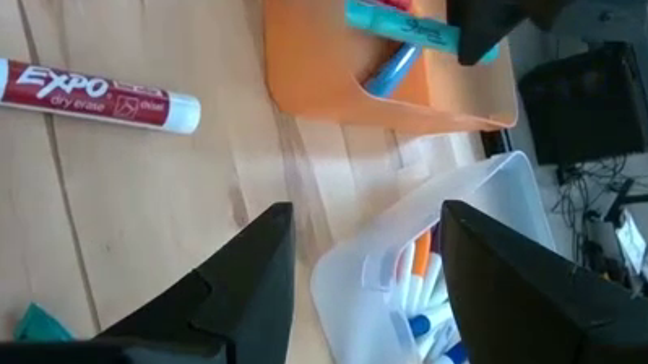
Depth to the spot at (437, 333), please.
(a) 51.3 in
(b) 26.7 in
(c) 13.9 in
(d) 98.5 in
c
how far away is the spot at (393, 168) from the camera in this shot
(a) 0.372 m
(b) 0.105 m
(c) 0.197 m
a
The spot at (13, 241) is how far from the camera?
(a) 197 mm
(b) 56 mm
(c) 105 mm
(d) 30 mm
a
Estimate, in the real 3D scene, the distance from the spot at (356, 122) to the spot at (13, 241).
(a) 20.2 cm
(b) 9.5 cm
a
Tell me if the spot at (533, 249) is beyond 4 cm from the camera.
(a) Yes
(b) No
a
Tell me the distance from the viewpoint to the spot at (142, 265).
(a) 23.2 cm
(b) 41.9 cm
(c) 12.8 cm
a
